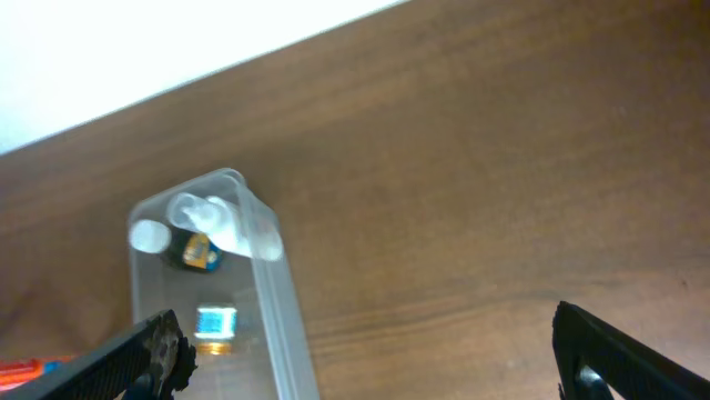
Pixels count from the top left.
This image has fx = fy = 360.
**Give your best guess for how wide the white cap located at [149, 237] is. Report lengths in millimetres.**
38mm

**What is the distance between the camera and the white cap located at [149, 237] (millimetres)?**
343mm

